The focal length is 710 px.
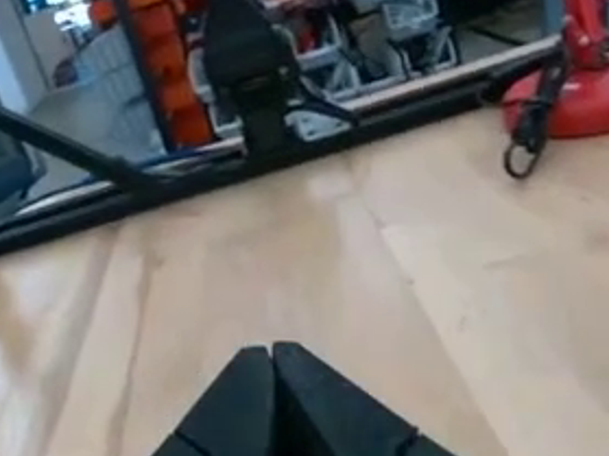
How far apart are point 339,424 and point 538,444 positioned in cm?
26.8

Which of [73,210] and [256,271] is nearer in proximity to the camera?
[256,271]

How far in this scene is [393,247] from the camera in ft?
1.717

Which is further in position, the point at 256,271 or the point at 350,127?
the point at 350,127

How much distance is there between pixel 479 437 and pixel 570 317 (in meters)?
0.102

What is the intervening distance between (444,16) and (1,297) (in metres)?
2.018

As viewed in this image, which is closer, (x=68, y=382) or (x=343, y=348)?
(x=343, y=348)

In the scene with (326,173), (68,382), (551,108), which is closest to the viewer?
(68,382)

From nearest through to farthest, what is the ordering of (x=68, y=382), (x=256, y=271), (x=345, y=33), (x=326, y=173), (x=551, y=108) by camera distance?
(x=68, y=382) < (x=256, y=271) < (x=551, y=108) < (x=326, y=173) < (x=345, y=33)

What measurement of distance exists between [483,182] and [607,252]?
0.156 m

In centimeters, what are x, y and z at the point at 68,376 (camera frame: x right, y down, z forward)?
(-16.5, 10.4, 47.1)

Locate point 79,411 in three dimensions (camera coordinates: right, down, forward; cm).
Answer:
(-14.2, 11.6, 42.7)

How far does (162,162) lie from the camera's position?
0.871 metres

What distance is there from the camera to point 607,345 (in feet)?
1.200

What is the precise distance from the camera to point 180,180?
748mm

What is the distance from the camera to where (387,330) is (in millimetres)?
426

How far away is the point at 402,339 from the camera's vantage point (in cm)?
41.3

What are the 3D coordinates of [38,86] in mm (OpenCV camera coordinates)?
(-1918, -1024, 4875)

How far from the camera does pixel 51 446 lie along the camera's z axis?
39.9 centimetres

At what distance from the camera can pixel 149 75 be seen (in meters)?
2.770

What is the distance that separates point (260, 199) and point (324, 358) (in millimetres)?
300

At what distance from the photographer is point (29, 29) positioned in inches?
186.63

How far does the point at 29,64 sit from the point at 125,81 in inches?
90.33
